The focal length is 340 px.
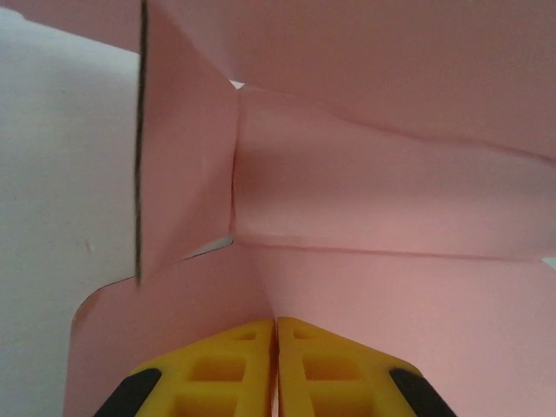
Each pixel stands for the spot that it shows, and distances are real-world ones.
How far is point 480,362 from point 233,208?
0.11 meters

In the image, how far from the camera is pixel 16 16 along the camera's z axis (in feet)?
0.23

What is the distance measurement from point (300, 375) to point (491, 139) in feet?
0.35

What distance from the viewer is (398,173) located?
11.0 centimetres

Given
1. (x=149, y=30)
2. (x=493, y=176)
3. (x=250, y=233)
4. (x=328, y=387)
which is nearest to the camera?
(x=328, y=387)

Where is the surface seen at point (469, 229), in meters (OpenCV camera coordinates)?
(0.070, 0.008, 0.121)

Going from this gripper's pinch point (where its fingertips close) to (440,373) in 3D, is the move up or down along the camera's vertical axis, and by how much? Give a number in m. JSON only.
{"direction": "down", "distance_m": 0.023}

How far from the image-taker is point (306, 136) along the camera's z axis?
99mm

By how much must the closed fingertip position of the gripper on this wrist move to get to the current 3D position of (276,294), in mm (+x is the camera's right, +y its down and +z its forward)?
(-1, -10, 5)

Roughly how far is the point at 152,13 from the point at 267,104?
0.118 ft

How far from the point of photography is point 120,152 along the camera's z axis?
0.254ft

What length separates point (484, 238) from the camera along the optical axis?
0.12 meters

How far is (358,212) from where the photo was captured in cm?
10.7

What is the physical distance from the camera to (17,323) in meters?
0.07

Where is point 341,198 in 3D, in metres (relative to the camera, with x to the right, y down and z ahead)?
(0.021, -0.003, 0.105)

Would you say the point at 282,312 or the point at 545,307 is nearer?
the point at 282,312

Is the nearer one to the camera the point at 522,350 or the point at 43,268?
the point at 43,268

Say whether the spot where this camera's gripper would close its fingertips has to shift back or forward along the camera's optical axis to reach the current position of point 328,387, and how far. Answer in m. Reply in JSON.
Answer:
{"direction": "back", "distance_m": 0.034}

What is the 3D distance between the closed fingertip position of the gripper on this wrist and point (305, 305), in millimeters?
12

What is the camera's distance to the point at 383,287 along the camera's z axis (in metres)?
0.11

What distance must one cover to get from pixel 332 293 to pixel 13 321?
7.9 centimetres

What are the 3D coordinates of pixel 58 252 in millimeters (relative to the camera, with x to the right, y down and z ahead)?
(-45, 9, 71)

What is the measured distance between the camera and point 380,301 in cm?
11.0

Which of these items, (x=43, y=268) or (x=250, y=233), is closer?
(x=43, y=268)

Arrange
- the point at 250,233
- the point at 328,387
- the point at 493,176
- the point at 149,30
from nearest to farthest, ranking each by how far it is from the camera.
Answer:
1. the point at 328,387
2. the point at 149,30
3. the point at 250,233
4. the point at 493,176

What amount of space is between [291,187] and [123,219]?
4.6cm
